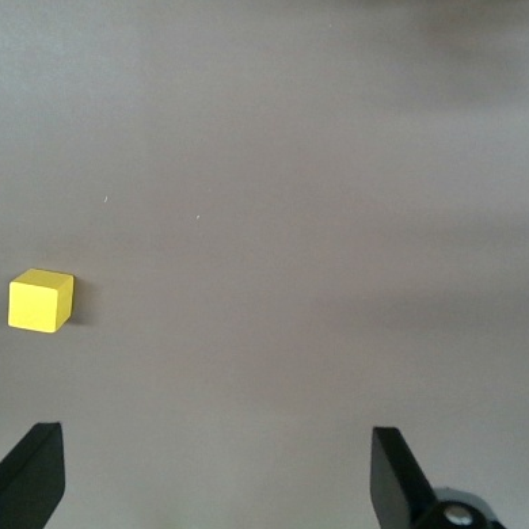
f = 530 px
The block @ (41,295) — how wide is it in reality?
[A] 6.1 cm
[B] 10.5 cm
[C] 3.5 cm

A

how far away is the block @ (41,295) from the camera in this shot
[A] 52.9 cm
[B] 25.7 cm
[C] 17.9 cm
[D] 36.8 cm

A

